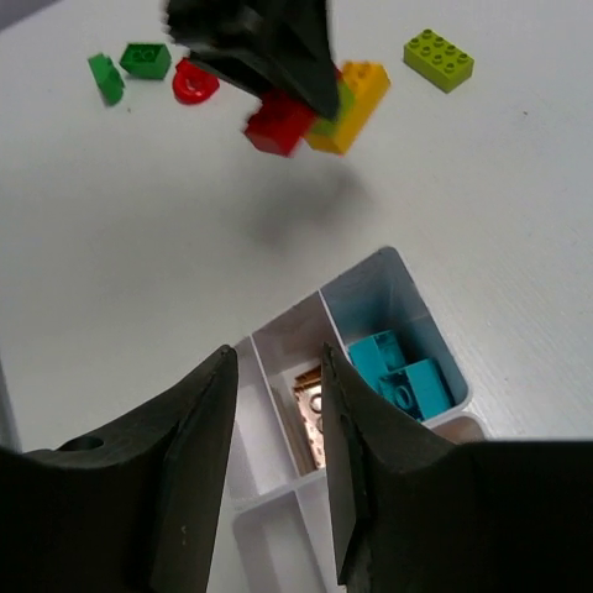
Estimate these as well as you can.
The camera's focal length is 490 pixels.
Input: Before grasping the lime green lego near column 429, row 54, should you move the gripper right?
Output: yes
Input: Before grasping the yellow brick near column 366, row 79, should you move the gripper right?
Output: yes
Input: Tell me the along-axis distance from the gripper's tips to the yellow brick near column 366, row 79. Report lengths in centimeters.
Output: 23.9 cm in the pointing direction.
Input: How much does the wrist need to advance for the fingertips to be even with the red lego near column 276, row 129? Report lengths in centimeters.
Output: It's 18.1 cm.
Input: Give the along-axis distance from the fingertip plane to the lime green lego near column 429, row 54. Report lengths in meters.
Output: I'd say 0.396 m.
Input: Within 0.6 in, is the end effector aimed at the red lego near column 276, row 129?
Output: no
